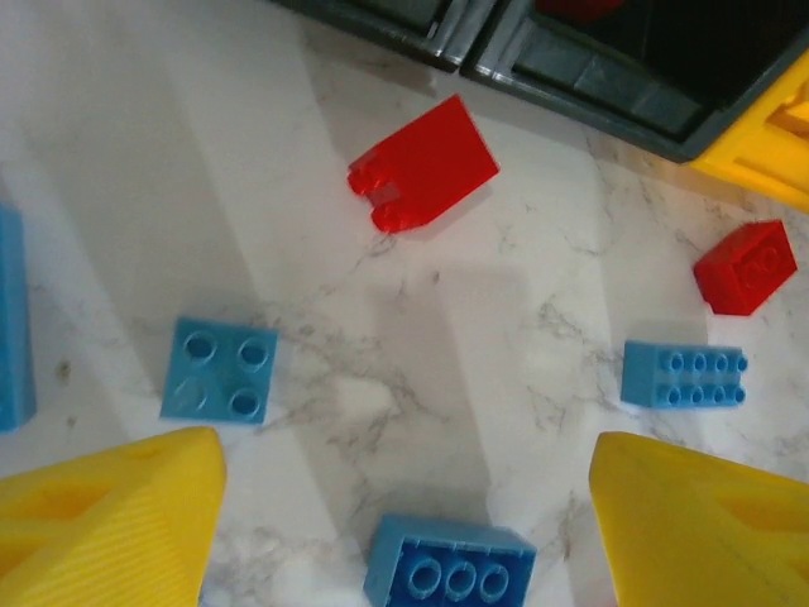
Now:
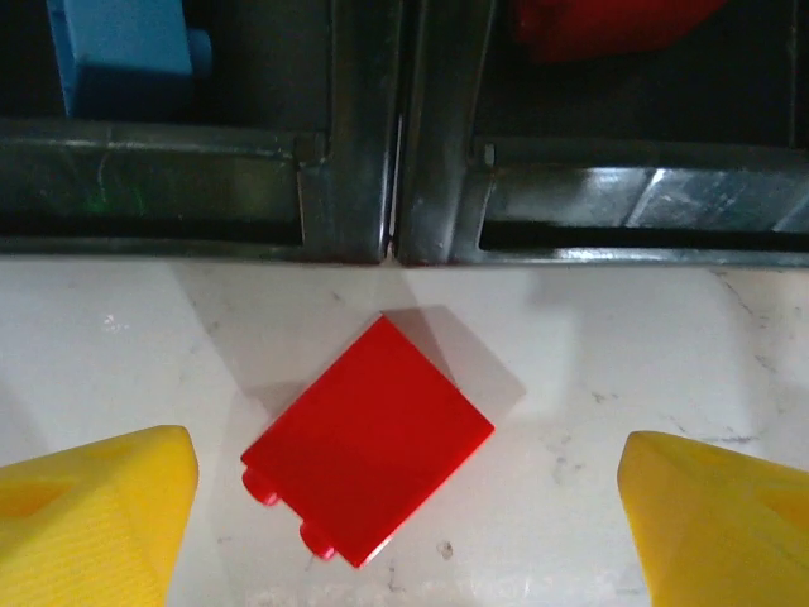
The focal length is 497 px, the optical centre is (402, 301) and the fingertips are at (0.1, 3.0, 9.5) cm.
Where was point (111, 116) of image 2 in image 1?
out of view
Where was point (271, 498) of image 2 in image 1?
[376, 184]
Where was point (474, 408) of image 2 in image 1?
[490, 157]
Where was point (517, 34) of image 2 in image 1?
out of view
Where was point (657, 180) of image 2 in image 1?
[593, 60]
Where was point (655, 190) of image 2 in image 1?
[591, 67]
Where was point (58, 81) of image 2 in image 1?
out of view
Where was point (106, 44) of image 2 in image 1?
out of view
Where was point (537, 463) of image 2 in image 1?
[492, 236]
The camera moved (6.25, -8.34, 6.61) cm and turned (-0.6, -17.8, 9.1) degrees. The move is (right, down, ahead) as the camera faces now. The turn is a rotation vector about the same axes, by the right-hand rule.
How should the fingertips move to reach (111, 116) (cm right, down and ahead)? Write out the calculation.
In image 1: out of view, so can't triangulate
Depth by eye ≈ 10.0 cm
Right of the camera = (x - centre x) × depth / focal length = (111 - 402) × 10.0 / 497 = -5.9 cm
Down from the camera = (y - centre y) × depth / focal length = (116 - 301) × 10.0 / 497 = -3.7 cm
From the fingertips = (right, down, depth) - fingertips = (-5.9, -3.7, 10.0) - (0.1, 3.0, 9.5) = (-6.0, -6.7, 0.5) cm
Between the fingers? no
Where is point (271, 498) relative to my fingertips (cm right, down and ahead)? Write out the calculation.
In image 1: (376, 184)
Lens distortion: small
With the camera's turn undone = (376, 184) rotated by (0.6, 17.8, -9.1) degrees = (513, 168)
Shift in y = 168 - 498 = -330 px
Pixels from centre = 168 - 301 = -133 px
Depth = (focal length × move down - pixels from centre × move ahead) / shift = (497 × (-8.34) - (-133) × 6.61) / (-330) = (-4144.98 - (-879.13)) / (-330) = -3265.85 / (-330) = 9.9 cm
Right of the camera = (x - centre x) × depth / focal length = (271 - 402) × 9.9 / 497 = -2.6 cm
Down from the camera = (y - centre y) × depth / focal length = (498 - 301) × 9.9 / 497 = 3.9 cm
From the fingertips = (right, down, depth) - fingertips = (-2.6, 3.9, 9.9) - (0.1, 3.0, 9.5) = (-2.7, 0.9, 0.4) cm
Between the fingers? maybe
